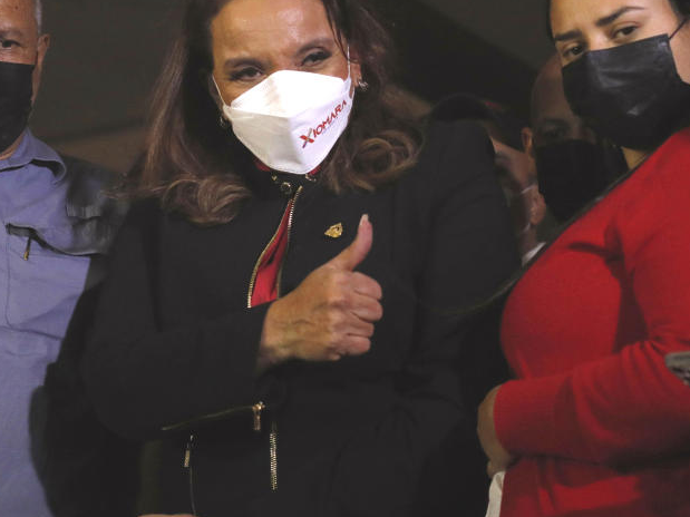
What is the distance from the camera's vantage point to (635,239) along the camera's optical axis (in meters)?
1.87

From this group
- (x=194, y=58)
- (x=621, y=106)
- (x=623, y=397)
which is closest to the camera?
(x=623, y=397)

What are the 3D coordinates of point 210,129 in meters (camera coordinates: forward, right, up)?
(2.60, -0.27, 0.26)

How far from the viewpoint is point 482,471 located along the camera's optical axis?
85.3 inches

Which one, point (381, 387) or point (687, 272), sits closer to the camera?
point (687, 272)

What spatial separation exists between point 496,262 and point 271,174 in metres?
0.49

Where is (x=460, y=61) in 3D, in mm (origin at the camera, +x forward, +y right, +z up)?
(3780, 338, 574)

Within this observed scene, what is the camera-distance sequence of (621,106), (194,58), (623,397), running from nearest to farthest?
(623,397) < (621,106) < (194,58)

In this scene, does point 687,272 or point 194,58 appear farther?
point 194,58

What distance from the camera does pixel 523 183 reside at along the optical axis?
281cm

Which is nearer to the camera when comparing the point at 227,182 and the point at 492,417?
the point at 492,417

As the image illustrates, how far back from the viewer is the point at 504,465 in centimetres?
198

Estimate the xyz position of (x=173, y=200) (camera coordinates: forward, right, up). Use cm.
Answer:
(245, -33, 11)

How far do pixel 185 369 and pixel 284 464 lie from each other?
0.23 m

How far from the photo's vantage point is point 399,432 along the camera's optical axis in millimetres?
2126

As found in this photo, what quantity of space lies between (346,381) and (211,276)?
0.32 meters

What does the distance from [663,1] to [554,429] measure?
0.75 m

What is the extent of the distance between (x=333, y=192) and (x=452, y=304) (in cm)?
33

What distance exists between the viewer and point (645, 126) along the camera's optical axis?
211cm

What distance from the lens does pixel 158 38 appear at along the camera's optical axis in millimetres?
4393

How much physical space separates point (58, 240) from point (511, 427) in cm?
125

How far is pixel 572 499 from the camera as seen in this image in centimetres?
186

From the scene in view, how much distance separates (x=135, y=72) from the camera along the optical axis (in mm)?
4385
